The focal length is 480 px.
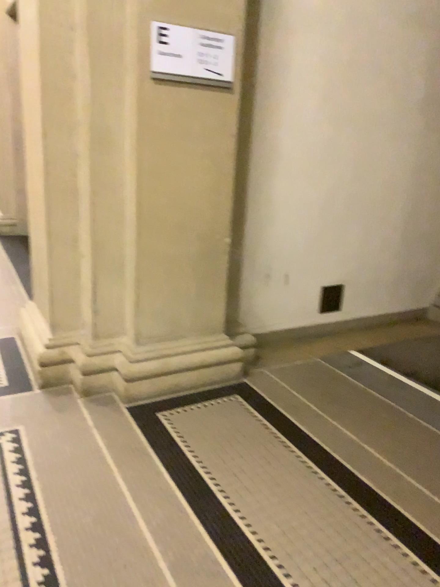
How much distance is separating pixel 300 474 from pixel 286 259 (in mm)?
1502

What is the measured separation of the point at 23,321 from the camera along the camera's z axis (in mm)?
3334

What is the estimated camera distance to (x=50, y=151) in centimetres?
241

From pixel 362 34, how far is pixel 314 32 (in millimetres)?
370

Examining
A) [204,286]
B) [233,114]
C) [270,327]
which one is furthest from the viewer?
[270,327]

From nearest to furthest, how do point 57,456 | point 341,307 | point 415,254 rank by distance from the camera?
point 57,456 → point 341,307 → point 415,254

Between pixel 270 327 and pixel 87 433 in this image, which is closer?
pixel 87 433

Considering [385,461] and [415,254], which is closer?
[385,461]

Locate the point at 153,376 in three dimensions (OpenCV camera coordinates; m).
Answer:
(-0.35, 0.47, 2.55)

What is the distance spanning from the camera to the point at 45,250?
2562 mm

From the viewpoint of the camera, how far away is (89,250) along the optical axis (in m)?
2.52

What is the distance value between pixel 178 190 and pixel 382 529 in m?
1.70

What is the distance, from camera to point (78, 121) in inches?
94.1

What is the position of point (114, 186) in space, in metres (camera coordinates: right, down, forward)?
(-0.51, -0.50, 2.38)

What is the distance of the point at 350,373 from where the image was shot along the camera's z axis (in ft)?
10.0

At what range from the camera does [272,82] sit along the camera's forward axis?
2789mm

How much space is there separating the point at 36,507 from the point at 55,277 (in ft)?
3.97

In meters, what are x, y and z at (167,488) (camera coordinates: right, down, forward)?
(-0.21, 0.80, 1.92)

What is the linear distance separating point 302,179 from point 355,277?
35.0 inches

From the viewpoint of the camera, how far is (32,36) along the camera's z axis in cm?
235

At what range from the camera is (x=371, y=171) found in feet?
10.9

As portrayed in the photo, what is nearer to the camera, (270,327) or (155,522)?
(155,522)

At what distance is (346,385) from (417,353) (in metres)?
0.95
